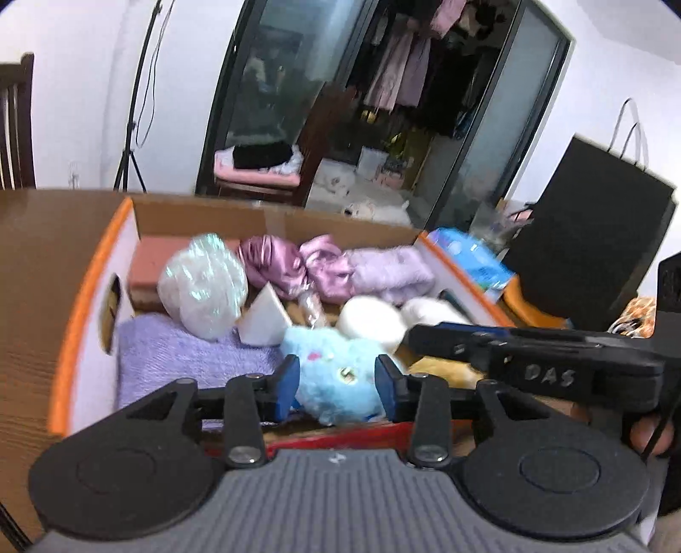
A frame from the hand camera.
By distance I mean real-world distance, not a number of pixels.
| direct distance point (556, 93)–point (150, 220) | 284 centimeters. |
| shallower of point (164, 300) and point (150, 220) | Point (164, 300). |
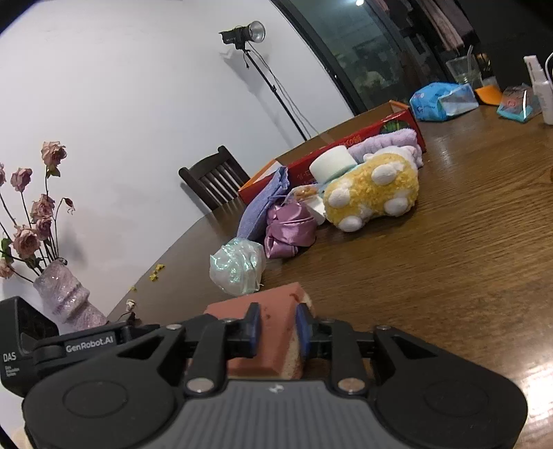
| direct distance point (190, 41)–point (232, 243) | 192 centimeters. |
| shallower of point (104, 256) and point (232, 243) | Point (232, 243). |
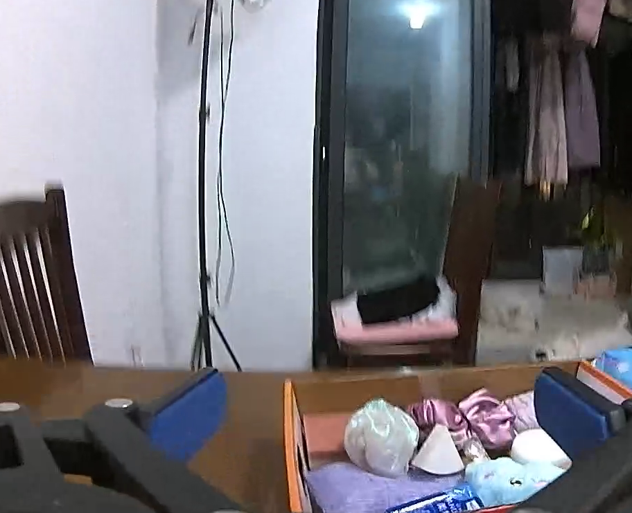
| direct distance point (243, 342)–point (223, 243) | 38 centimeters. |
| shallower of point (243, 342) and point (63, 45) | Point (63, 45). |
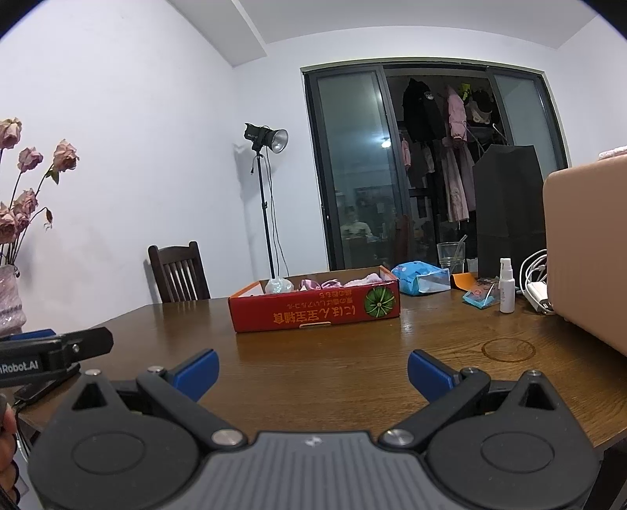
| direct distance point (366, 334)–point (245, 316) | 23 centimeters. |
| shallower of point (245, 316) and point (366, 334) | Point (366, 334). |
